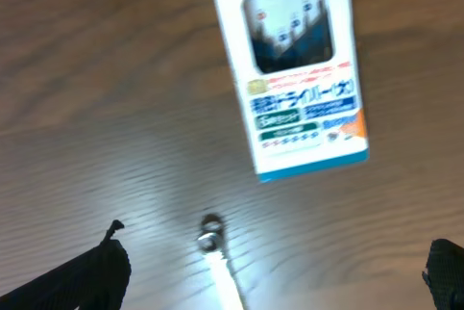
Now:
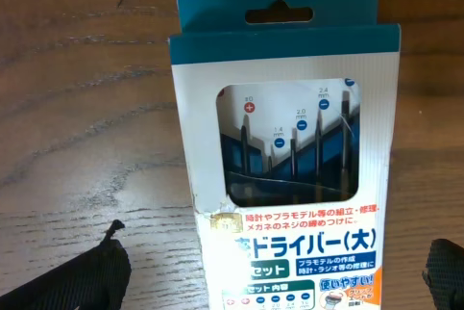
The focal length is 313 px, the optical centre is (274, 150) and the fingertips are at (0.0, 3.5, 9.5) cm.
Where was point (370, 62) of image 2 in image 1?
out of view
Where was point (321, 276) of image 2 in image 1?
[322, 118]
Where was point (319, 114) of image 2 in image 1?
[305, 14]
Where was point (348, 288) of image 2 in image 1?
[342, 125]
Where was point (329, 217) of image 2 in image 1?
[320, 73]
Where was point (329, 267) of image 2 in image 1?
[327, 110]
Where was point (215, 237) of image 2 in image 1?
[252, 97]
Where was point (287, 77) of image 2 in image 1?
out of view
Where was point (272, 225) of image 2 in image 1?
[286, 83]
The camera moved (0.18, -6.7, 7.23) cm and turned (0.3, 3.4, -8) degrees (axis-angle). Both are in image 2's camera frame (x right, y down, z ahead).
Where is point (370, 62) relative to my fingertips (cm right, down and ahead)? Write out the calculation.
In image 1: out of view, so can't triangulate
Estimated depth ≈ 10.2 cm
Right of the camera = (x − centre x) × depth / focal length = (370 − 274) × 10.2 / 313 = 3.1 cm
Down from the camera = (y − centre y) × depth / focal length = (62 − 150) × 10.2 / 313 = -2.9 cm
From the fingertips = (right, down, depth) − fingertips = (3.1, -2.9, 10.2) − (0.0, 3.5, 9.5) = (3.1, -6.4, 0.7) cm
Would the fingertips close on that exact spot? no
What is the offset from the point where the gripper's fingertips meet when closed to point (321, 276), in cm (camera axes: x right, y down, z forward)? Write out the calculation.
In image 1: (322, 118)
Lens distortion: small
Without the rotation = (322, 118) rotated by (-0.3, -3.4, 8) degrees = (307, 126)
Shift in y = 126 − 276 = -150 px
Pixels from centre = 126 − 150 = -24 px
Depth = (focal length × move down − pixels from centre × move ahead) / shift = (313 × (-6.7) − (-24) × 7.23) / (-150) = (-2097.1 − (-173.52)) / (-150) = -1923.58 / (-150) = 12.8 cm
Right of the camera = (x − centre x) × depth / focal length = (321 − 274) × 12.8 / 313 = 1.9 cm
Down from the camera = (y − centre y) × depth / focal length = (276 − 150) × 12.8 / 313 = 5.2 cm
From the fingertips = (right, down, depth) − fingertips = (1.9, 5.2, 12.8) − (0.0, 3.5, 9.5) = (1.9, 1.7, 3.3) cm
Would the fingertips close on that exact spot? no
